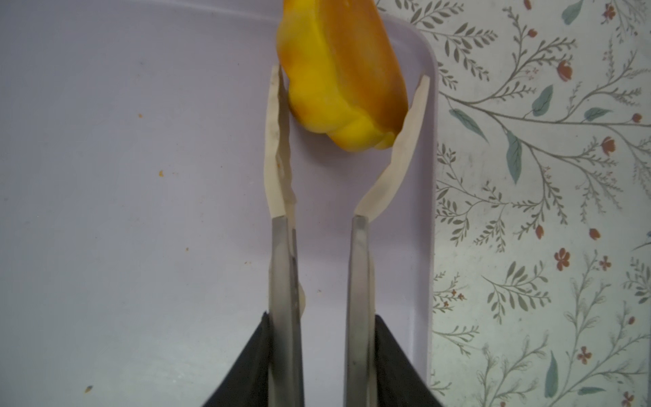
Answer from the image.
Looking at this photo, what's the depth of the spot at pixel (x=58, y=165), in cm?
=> It's about 13.2 centimeters away.
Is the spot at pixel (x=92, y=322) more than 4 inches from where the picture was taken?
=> yes
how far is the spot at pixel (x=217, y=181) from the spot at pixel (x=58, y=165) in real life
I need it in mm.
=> ~87 millimeters
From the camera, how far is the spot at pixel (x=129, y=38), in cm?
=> About 14.0 centimeters.
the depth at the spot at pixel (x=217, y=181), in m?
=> Around 0.146 meters.
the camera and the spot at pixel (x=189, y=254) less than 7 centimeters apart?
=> no
